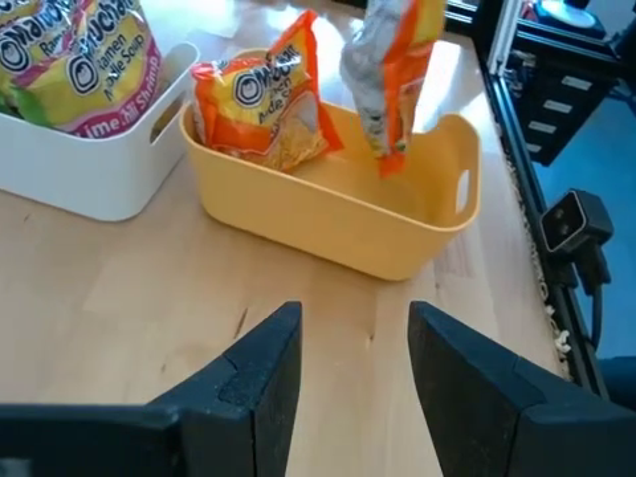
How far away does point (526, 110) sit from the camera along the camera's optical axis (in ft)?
2.403

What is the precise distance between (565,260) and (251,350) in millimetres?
356

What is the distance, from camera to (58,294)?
0.264 meters

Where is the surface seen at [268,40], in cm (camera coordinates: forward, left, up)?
(52.6, 6.1, 24.3)

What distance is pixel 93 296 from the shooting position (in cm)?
26.9

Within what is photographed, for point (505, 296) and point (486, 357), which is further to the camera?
point (505, 296)

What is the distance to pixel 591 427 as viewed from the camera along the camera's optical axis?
0.150ft

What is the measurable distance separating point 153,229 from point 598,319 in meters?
0.338

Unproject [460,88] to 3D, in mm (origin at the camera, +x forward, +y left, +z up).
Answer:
(554, -183, 193)

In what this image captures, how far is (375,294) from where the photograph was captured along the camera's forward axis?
317 mm

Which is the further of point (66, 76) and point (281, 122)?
point (281, 122)

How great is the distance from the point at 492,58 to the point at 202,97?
18.90 inches

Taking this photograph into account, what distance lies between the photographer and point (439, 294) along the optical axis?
329 millimetres

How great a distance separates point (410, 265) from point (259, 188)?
118mm

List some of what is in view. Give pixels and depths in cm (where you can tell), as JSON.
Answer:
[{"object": "white tray", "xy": [58, 172], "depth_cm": 27.2}, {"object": "orange-yellow tray", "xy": [410, 211]}]

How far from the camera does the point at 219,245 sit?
0.314 meters

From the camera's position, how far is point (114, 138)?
250mm

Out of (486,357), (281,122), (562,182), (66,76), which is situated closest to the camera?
(486,357)
